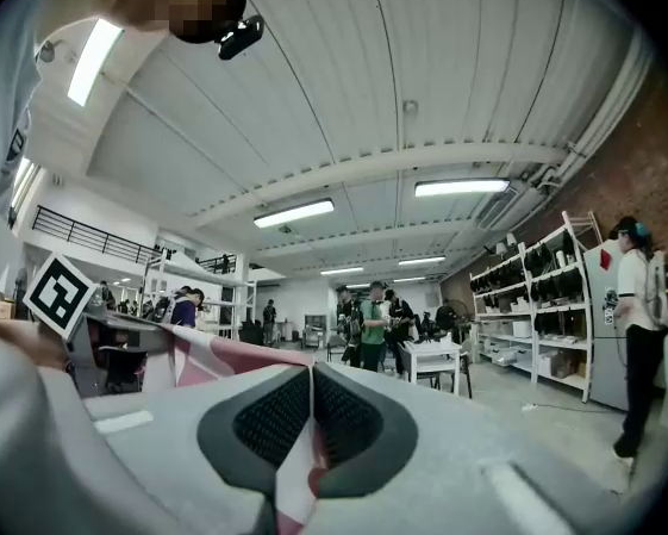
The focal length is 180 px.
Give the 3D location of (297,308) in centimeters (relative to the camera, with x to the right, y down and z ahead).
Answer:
(-112.9, 125.0, 533.2)

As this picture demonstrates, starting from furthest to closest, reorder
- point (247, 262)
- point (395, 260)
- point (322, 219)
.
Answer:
point (395, 260)
point (247, 262)
point (322, 219)

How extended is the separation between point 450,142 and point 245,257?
164.74 inches

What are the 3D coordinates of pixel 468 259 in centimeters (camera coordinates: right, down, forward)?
(392.8, -26.0, 464.0)

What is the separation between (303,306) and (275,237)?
247.3cm

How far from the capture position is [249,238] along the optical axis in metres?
3.631

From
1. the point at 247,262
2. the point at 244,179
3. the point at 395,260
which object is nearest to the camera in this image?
the point at 244,179

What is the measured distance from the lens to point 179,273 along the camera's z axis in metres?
2.278

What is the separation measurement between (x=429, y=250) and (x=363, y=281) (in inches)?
82.94

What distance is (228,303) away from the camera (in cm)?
275.3

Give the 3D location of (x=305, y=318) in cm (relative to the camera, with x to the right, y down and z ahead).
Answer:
(-84.6, 153.8, 517.7)

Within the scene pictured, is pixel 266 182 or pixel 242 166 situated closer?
pixel 242 166

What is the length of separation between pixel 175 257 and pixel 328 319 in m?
6.622

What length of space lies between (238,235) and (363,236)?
8.591 ft

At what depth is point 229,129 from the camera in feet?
4.339

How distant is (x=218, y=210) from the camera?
236.5cm

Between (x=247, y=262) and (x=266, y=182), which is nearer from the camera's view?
(x=266, y=182)

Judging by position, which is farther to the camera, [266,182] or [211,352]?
[266,182]

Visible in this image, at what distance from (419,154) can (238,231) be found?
129.80 inches

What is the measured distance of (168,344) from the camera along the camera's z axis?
0.196 metres

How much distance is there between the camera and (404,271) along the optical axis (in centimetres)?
534.6

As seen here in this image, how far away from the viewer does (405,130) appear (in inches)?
59.59

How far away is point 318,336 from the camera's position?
500.5 cm
